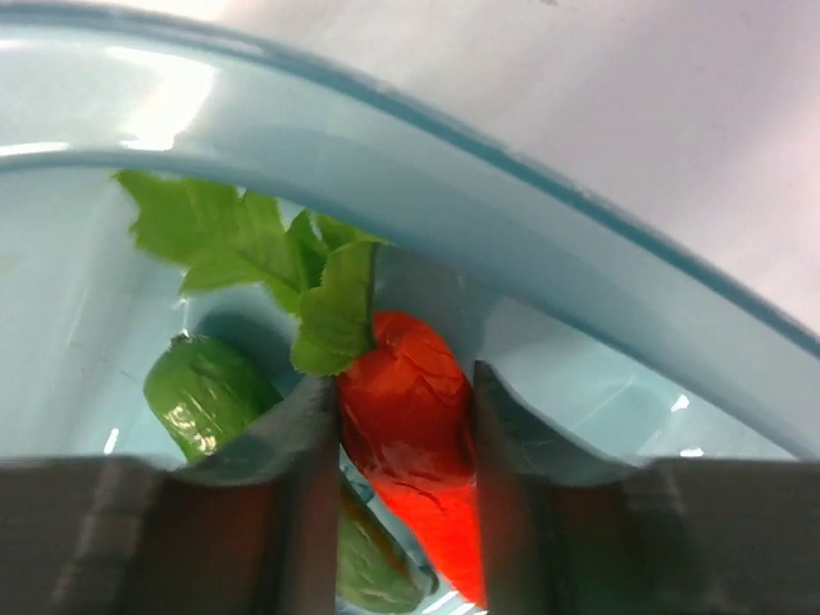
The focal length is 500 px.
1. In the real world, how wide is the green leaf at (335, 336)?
16mm
